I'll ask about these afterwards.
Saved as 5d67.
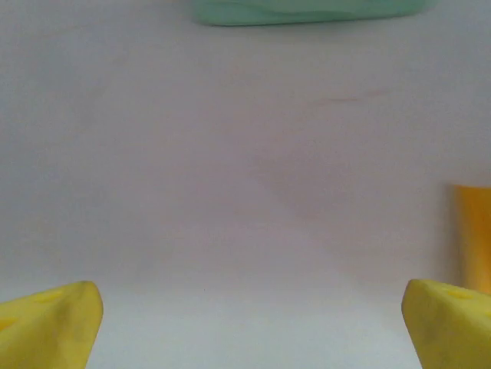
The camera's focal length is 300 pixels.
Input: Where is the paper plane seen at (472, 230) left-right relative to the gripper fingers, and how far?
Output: right 154 millimetres
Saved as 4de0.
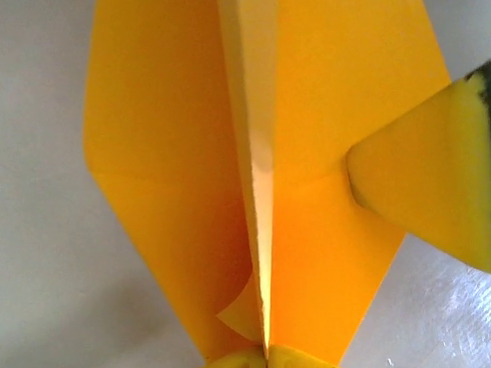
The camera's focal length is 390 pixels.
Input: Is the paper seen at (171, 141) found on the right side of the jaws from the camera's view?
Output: no
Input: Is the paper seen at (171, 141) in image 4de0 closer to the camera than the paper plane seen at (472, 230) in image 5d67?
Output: yes
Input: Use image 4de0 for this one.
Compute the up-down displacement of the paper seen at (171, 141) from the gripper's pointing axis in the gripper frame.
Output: up 45 millimetres
